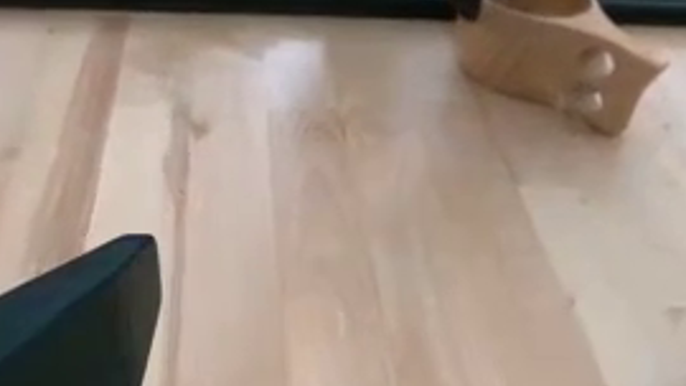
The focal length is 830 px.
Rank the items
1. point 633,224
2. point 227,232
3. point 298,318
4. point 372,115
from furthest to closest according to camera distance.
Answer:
point 372,115, point 633,224, point 227,232, point 298,318

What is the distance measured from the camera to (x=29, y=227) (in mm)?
416

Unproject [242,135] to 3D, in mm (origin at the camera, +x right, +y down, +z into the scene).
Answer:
(-59, -35, 493)

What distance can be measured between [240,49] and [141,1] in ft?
0.300

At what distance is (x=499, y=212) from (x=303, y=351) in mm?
148

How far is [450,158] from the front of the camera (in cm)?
49.2

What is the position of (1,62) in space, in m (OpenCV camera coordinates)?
(-0.221, -0.085, 0.533)

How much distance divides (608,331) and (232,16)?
0.361 m

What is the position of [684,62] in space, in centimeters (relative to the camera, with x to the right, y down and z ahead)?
(26.4, -10.1, 61.6)

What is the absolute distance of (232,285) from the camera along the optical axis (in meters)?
0.396

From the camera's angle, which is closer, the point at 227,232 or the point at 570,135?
the point at 227,232

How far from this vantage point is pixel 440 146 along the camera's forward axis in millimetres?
501

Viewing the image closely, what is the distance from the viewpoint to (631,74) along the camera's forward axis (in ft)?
1.635

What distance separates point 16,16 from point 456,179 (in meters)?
0.337

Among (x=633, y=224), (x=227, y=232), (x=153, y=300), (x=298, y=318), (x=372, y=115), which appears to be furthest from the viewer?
(x=372, y=115)

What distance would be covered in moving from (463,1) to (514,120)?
0.088m

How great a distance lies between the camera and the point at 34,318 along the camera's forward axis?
0.080m

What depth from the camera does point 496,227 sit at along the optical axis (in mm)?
447

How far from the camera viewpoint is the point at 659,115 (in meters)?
0.552

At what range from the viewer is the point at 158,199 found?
441 mm

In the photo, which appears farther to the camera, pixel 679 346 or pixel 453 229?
pixel 453 229

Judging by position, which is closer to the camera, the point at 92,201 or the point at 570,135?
the point at 92,201

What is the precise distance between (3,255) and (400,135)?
0.233 m
